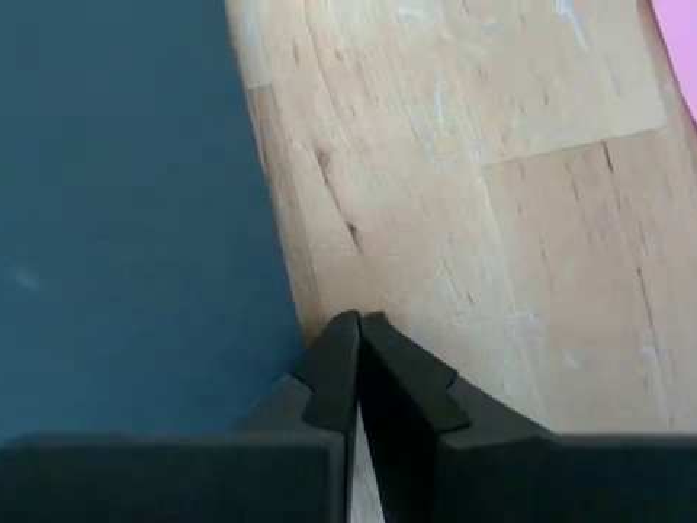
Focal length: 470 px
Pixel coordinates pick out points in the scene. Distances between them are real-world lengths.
The distance of point (26, 321) from point (659, 196) is about 14.2 centimetres.
In camera coordinates, point (132, 381) has a depth of 10.0 centimetres.
In camera coordinates, point (234, 221) has a depth of 10.3 centimetres.
Point (291, 363) lies at roughly 10.2 centimetres from the camera.
